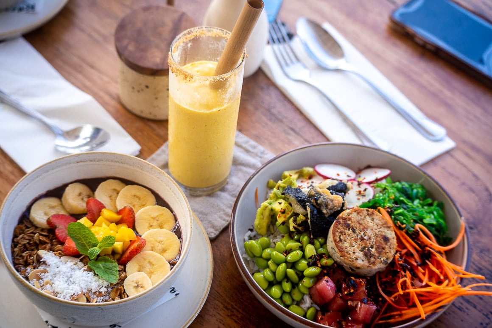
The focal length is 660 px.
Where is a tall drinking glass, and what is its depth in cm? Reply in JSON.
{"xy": [202, 110], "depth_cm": 52.4}
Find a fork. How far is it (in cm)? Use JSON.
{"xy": [304, 75], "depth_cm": 67.9}
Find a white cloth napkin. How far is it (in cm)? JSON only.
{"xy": [354, 104], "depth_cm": 67.2}
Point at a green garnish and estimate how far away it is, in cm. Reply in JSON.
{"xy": [411, 207], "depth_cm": 56.0}
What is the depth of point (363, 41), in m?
0.736
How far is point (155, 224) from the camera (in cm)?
51.0
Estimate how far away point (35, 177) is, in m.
0.499
